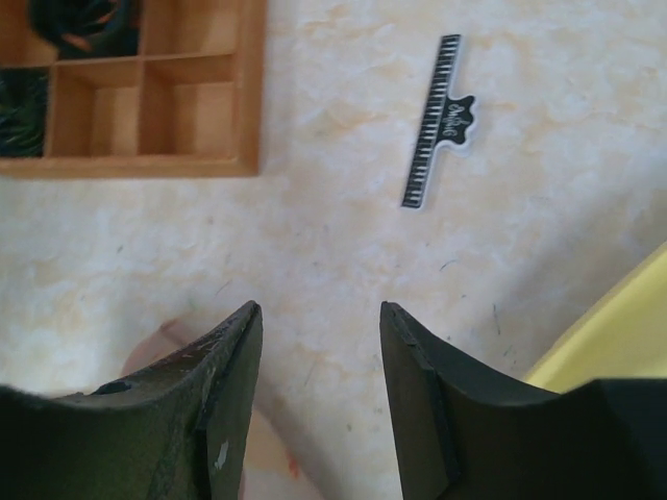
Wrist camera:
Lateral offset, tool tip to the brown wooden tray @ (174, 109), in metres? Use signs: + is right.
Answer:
-0.141
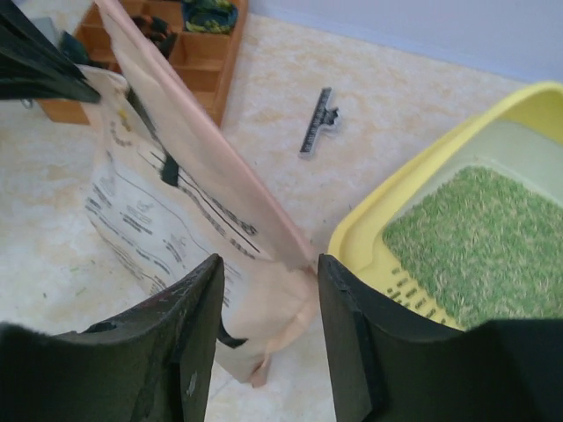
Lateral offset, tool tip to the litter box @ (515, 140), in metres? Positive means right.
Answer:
+0.312
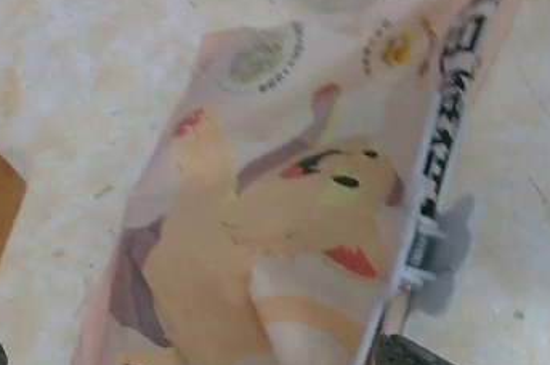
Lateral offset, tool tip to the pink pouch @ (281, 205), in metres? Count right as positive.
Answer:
+0.040
